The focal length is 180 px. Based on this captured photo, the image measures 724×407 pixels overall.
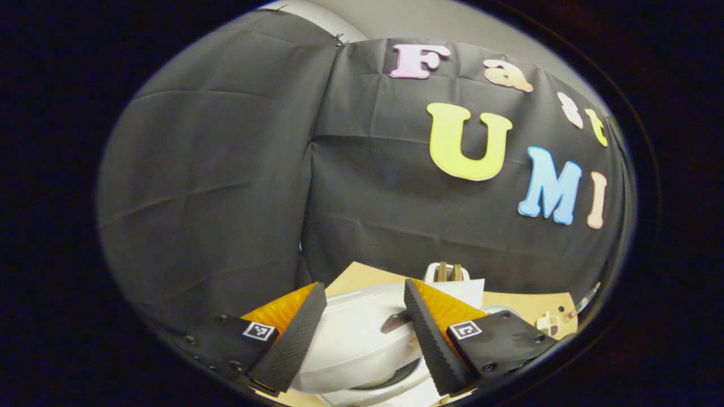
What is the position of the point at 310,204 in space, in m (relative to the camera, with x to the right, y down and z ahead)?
(-0.272, 0.004, 0.917)

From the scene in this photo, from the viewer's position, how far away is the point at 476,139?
1.783ft

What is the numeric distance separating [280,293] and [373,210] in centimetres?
77.3

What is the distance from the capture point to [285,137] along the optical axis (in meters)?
0.725

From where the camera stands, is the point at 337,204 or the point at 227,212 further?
the point at 337,204

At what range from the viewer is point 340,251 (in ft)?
2.878

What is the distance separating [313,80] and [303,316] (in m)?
1.060

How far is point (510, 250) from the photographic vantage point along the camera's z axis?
53.3 centimetres

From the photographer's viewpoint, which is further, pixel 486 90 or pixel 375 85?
pixel 375 85

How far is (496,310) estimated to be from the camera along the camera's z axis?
15.68 inches

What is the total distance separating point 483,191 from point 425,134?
33.7 cm

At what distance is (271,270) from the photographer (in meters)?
0.796

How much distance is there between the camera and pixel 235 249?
617 mm

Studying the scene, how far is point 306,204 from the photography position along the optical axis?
0.942 m

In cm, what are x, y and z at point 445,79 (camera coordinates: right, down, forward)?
(35.6, -60.7, 53.5)

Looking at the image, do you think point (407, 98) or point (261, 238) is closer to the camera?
point (407, 98)

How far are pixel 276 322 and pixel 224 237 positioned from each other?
0.713 m

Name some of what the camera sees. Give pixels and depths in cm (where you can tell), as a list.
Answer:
- toaster (447, 272): 42.8 cm
- rice cooker (362, 338)
